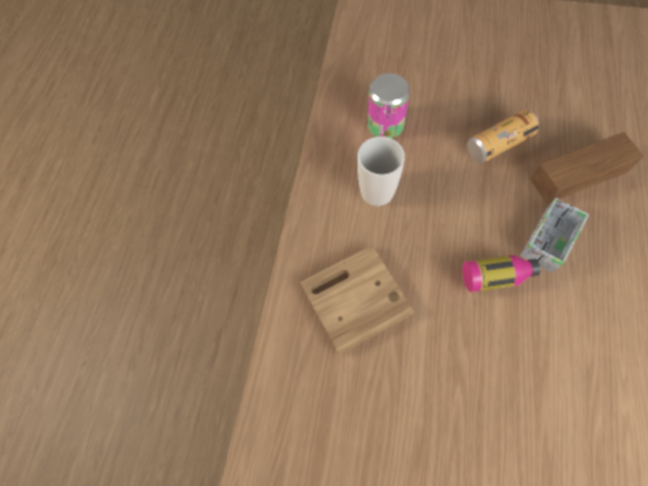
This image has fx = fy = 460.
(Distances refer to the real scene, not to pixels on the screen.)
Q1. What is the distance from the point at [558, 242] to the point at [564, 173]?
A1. 0.124 metres.

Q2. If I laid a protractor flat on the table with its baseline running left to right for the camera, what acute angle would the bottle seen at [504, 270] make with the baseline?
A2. 7 degrees.

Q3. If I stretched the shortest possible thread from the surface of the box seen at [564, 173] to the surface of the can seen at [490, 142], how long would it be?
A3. 0.068 metres.

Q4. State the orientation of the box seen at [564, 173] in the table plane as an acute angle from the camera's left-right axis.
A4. 21 degrees.

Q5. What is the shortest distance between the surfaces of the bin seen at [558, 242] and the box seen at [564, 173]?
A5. 0.012 metres.

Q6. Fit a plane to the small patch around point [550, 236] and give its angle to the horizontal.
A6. 0 degrees.

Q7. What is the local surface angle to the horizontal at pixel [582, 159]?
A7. 0 degrees.

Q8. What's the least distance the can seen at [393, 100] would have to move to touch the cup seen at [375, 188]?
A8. 0.081 metres.

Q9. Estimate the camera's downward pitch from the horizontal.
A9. 66 degrees.

